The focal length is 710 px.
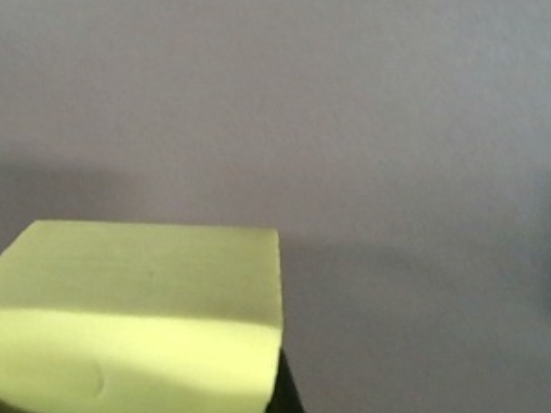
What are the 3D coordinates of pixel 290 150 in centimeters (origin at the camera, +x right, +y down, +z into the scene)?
(0.5, -2.2, 27.8)

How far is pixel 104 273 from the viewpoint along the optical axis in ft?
0.479

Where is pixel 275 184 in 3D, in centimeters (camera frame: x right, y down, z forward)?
(-0.1, -0.9, 28.1)

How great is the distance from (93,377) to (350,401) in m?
0.191

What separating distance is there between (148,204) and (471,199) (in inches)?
4.98

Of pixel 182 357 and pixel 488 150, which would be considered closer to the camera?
pixel 182 357

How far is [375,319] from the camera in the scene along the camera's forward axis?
296 mm

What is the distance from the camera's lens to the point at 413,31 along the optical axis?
0.273 meters

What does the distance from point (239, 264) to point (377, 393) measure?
166mm

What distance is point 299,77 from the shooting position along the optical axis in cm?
27.2

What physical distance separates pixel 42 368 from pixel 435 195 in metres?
0.194

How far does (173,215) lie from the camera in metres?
0.280

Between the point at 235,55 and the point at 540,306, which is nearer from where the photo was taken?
the point at 235,55

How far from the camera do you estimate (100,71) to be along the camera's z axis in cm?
26.5

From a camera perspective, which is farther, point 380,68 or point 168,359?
point 380,68

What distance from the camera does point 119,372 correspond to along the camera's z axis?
12.9 cm

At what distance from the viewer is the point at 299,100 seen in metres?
0.274
